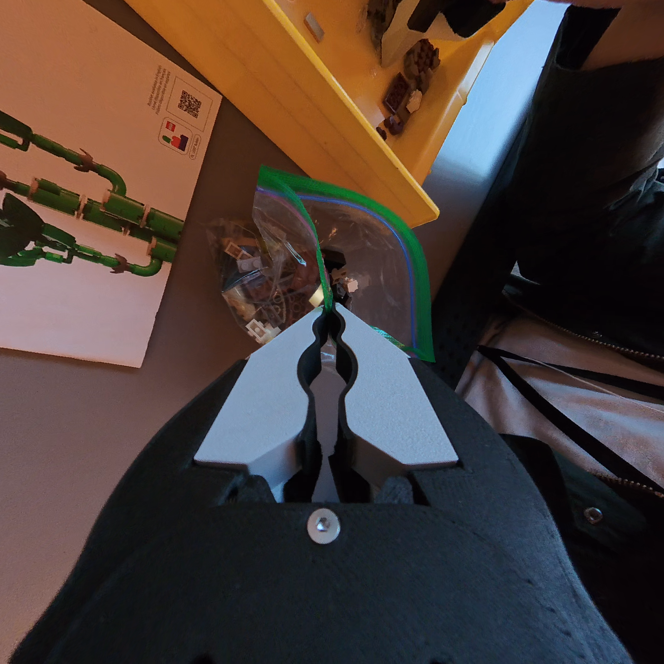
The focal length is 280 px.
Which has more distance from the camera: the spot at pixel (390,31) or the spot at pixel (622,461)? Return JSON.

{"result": "spot at pixel (622,461)"}

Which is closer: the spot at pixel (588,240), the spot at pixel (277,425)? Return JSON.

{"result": "spot at pixel (277,425)"}

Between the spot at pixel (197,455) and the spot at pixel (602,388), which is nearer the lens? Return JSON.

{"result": "spot at pixel (197,455)"}

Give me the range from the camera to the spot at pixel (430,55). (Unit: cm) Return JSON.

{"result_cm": 26.5}

